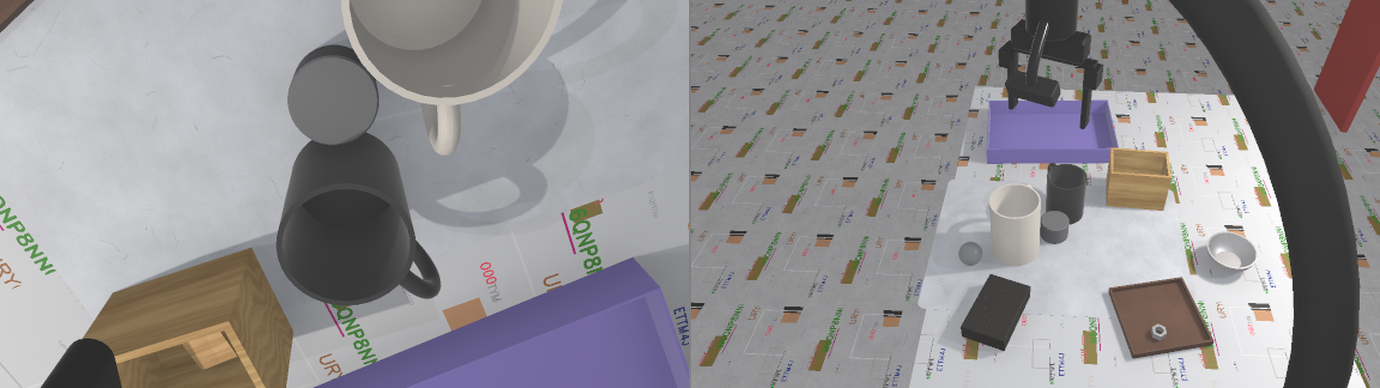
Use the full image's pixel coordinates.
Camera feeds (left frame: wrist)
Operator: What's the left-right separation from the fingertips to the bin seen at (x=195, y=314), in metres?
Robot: 0.098 metres left
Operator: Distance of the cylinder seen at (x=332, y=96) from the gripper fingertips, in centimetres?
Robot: about 21.2 centimetres
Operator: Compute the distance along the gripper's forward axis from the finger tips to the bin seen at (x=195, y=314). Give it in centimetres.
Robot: about 18.6 centimetres
